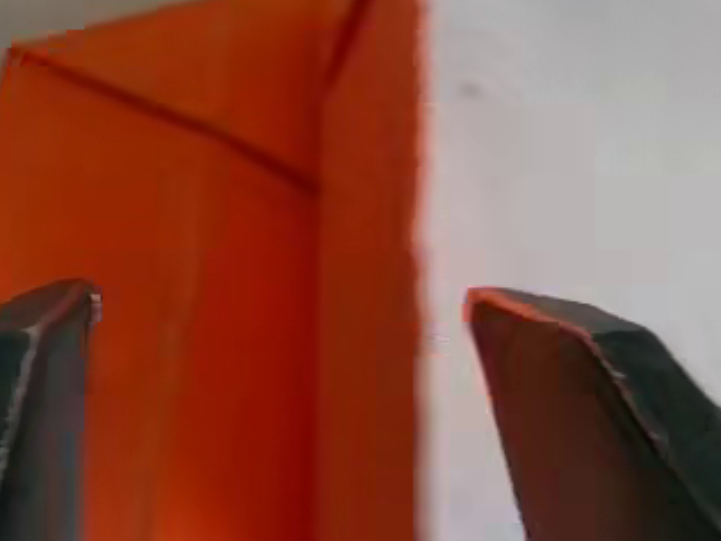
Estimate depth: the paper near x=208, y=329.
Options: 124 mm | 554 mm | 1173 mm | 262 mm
124 mm
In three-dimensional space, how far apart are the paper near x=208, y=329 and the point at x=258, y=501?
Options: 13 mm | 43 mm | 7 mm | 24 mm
24 mm
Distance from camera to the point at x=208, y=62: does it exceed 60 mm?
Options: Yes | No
Yes
